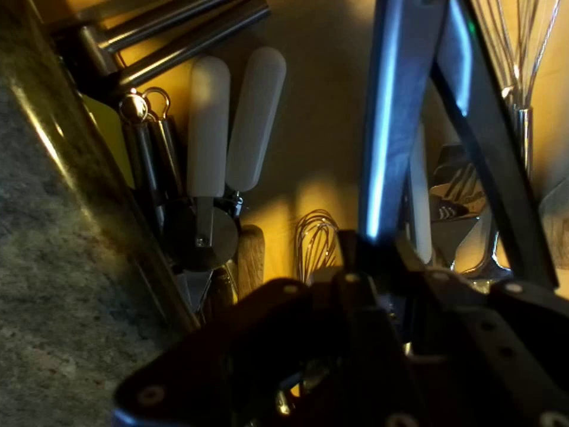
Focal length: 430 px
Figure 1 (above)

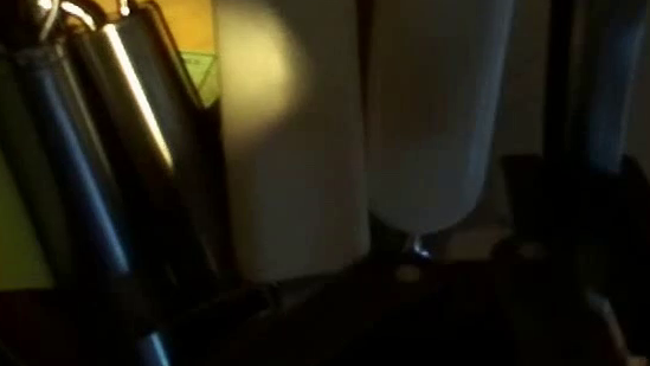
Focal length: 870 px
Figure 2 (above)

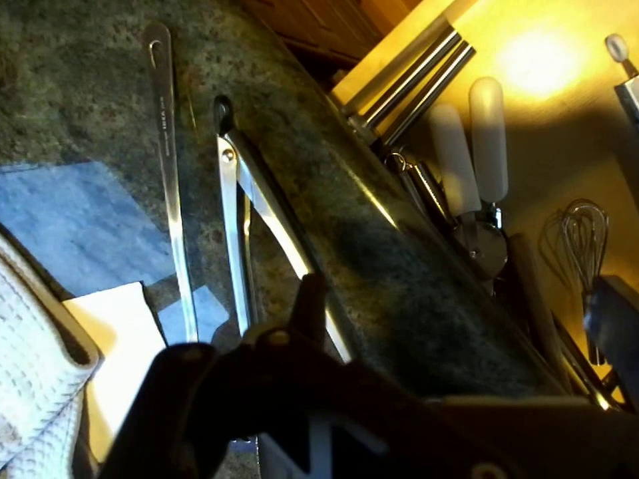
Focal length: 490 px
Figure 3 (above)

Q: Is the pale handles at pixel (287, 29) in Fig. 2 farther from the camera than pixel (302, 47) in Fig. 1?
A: Nope
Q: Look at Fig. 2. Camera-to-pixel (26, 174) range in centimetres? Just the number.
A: 18.2
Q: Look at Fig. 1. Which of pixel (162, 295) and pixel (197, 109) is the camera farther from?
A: pixel (197, 109)
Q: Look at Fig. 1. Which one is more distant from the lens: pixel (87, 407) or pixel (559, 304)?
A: pixel (87, 407)
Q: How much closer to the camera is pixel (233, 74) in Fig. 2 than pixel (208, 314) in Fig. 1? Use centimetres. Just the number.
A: 21.5
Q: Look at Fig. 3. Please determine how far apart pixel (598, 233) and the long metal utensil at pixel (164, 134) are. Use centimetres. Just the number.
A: 37.8
